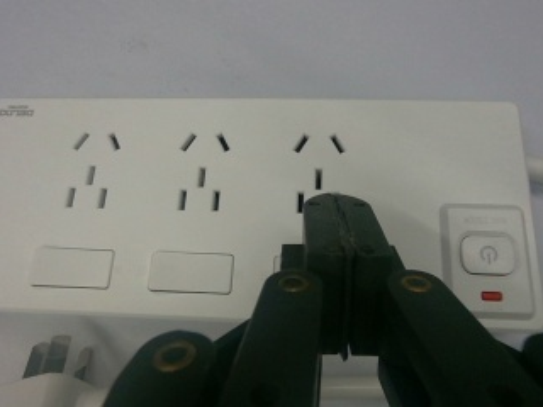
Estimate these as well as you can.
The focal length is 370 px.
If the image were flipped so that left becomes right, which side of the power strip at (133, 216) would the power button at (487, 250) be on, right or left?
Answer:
Left.
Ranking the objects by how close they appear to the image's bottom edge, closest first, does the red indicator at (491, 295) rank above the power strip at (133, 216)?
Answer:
Yes.
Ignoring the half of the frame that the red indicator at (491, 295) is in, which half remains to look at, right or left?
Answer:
Left.
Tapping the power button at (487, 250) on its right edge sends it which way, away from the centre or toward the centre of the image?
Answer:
Toward the centre.
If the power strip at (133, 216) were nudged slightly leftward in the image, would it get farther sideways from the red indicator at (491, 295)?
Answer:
Yes.
